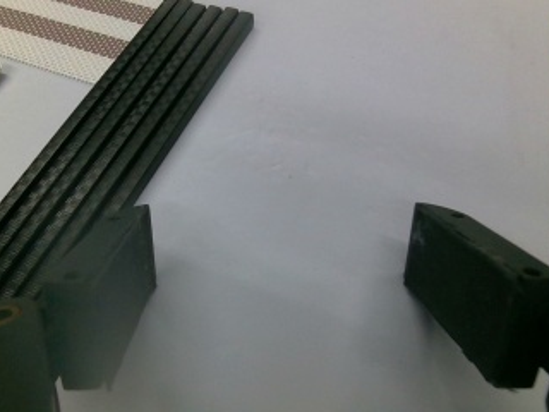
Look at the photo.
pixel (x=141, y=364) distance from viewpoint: 9.2 cm
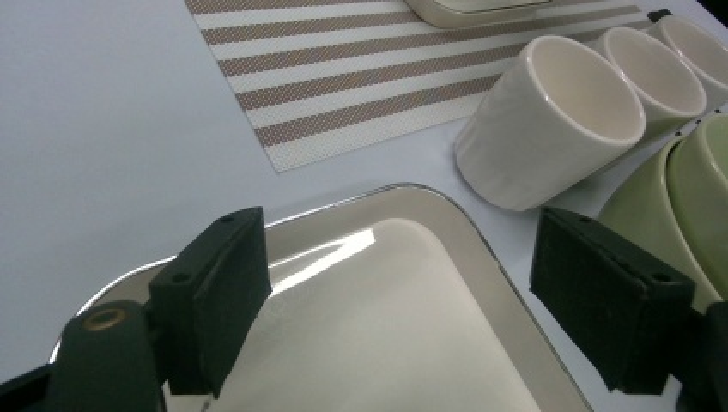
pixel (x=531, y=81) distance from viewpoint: 15.0 cm
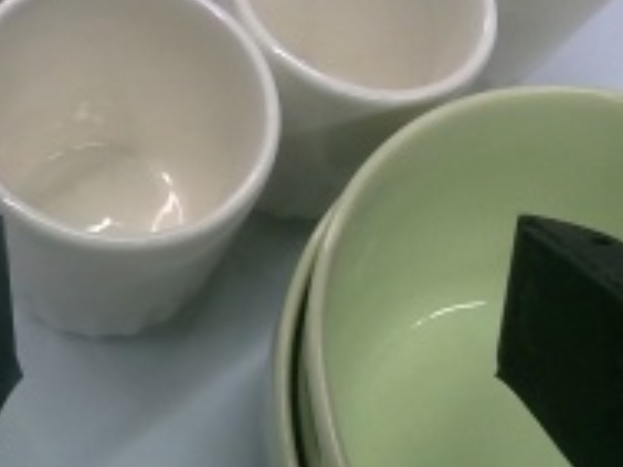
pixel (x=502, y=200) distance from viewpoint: 16.8 cm
